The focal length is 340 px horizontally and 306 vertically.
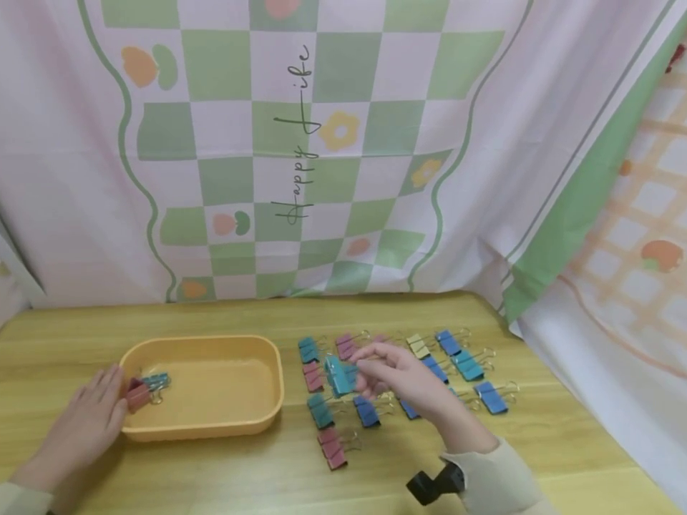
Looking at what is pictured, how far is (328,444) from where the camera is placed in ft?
1.588

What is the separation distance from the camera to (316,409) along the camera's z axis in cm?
52.3

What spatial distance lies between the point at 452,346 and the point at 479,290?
0.215 meters

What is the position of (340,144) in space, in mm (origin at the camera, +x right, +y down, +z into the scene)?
(-5, -187, 515)

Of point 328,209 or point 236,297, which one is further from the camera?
point 236,297

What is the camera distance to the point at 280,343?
0.628 metres

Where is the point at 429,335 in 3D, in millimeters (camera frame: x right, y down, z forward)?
(160, 165, 689)

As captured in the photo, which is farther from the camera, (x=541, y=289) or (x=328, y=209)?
(x=541, y=289)

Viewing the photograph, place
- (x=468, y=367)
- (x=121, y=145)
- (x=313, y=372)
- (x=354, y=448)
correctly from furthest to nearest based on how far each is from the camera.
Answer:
(x=468, y=367), (x=313, y=372), (x=354, y=448), (x=121, y=145)

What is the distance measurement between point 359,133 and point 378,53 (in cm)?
10.9

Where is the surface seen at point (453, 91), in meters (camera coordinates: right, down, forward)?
(0.154, -0.264, 0.525)

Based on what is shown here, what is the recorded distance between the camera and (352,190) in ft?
1.904

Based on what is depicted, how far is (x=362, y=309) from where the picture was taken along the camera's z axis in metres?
0.740

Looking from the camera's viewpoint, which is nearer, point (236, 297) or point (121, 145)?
point (121, 145)

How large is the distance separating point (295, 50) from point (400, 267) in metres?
0.463

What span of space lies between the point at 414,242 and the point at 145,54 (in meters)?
0.543

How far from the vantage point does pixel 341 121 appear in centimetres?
49.3

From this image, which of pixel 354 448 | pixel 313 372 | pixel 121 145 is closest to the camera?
pixel 121 145

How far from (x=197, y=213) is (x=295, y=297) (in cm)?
31.1

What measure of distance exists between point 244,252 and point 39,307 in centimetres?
44.3

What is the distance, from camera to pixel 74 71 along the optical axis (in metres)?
0.368

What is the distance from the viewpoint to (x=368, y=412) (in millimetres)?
529

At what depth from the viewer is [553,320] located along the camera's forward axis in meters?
0.716
